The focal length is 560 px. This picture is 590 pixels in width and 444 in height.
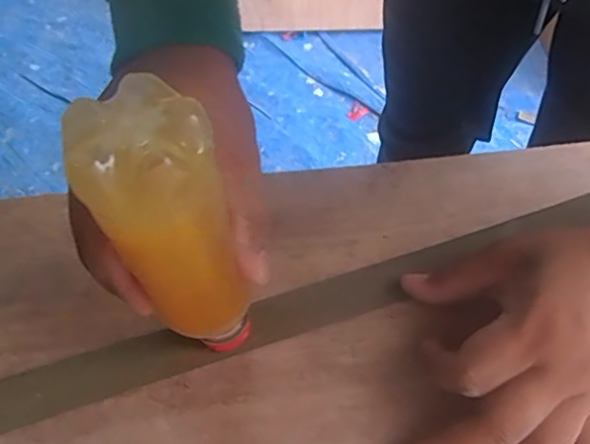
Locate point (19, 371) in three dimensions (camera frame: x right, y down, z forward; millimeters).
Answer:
(-157, 85, 318)

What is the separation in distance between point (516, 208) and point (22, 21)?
1505 mm

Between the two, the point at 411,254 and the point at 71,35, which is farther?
the point at 71,35

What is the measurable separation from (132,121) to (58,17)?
4.984 feet

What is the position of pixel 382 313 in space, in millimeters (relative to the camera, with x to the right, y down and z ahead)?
(52, 54, 331)

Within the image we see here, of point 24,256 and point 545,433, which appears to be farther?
point 24,256

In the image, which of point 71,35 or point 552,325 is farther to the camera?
point 71,35

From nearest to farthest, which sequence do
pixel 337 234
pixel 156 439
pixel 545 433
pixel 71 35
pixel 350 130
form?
1. pixel 545 433
2. pixel 156 439
3. pixel 337 234
4. pixel 350 130
5. pixel 71 35

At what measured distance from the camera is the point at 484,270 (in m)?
0.308

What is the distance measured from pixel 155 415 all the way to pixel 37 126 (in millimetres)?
1137

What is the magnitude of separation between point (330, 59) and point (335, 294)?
1.138m

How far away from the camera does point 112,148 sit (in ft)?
0.575

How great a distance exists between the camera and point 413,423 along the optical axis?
0.957ft

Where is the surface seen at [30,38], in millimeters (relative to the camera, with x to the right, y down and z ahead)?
(-688, -477, 1449)

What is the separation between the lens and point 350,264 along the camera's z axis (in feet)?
1.153

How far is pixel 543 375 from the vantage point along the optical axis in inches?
10.18

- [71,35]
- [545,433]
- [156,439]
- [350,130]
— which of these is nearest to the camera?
[545,433]

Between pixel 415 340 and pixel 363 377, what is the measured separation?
0.037 metres

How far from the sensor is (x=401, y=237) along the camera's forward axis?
0.362 metres

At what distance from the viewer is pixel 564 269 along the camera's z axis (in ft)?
0.906

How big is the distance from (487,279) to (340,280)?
0.087m

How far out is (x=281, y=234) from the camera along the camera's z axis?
367 mm

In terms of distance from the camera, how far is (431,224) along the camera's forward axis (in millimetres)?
367
